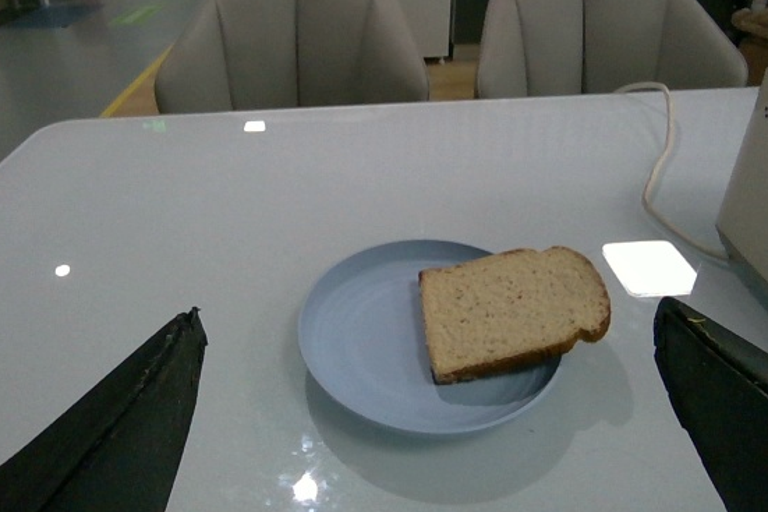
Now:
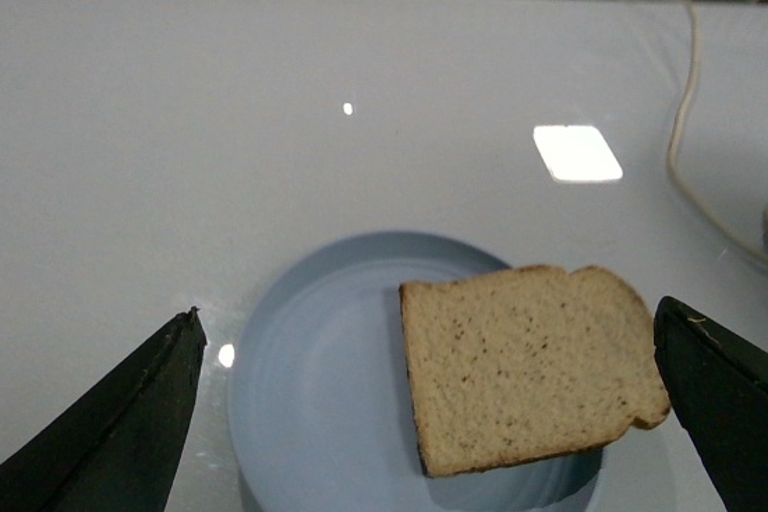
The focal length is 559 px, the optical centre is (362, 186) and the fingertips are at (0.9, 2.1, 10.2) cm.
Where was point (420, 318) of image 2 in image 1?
[432, 289]
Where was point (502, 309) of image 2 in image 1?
[491, 278]
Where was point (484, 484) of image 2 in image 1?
[479, 391]
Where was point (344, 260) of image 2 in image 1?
[380, 261]
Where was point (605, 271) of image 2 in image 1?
[565, 248]
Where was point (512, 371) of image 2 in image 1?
[496, 313]
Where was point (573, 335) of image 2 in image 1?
[540, 288]
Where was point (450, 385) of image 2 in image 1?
[452, 325]
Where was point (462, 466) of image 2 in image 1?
[457, 367]
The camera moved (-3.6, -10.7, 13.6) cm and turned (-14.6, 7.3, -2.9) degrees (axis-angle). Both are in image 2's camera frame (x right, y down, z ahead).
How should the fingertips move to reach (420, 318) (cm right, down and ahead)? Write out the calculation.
In image 1: (432, 289)
Lens distortion: small
Corrected for the turn = (432, 289) rotated by (14.6, -7.3, 2.9) degrees = (358, 147)
Disparity in y = 147 − 318 = -171 px
Pixels from centre = 147 − 186 = -39 px
Depth = (focal length × move down − pixels from centre × move ahead) / disparity = (559 × (-10.7) − (-39) × 13.6) / (-171) = (-5981.3 − (-530.4)) / (-171) = -5450.9 / (-171) = 31.9 cm
Right of the camera = (x − centre x) × depth / focal length = (420 − 362) × 31.9 / 559 = 3.3 cm
Down from the camera = (y − centre y) × depth / focal length = (318 − 186) × 31.9 / 559 = 7.5 cm
Offset = (right, down, depth) − fingertips = (3.3, 7.5, 31.9) − (0.9, 2.1, 10.2) = (2.4, 5.4, 21.7) cm
Is that point where the fingertips would close? no
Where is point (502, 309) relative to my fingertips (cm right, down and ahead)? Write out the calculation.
In image 1: (491, 278)
Lens distortion: small
Corrected for the turn = (491, 278) rotated by (14.6, -7.3, 2.9) degrees = (415, 138)
Disparity in y = 138 − 309 = -171 px
Pixels from centre = 138 − 186 = -48 px
Depth = (focal length × move down − pixels from centre × move ahead) / disparity = (559 × (-10.7) − (-48) × 13.6) / (-171) = (-5981.3 − (-652.8)) / (-171) = -5328.5 / (-171) = 31.2 cm
Right of the camera = (x − centre x) × depth / focal length = (502 − 362) × 31.2 / 559 = 7.8 cm
Down from the camera = (y − centre y) × depth / focal length = (309 − 186) × 31.2 / 559 = 6.9 cm
Offset = (right, down, depth) − fingertips = (7.8, 6.9, 31.2) − (0.9, 2.1, 10.2) = (6.9, 4.8, 21.0) cm
Is that point where the fingertips would close? no
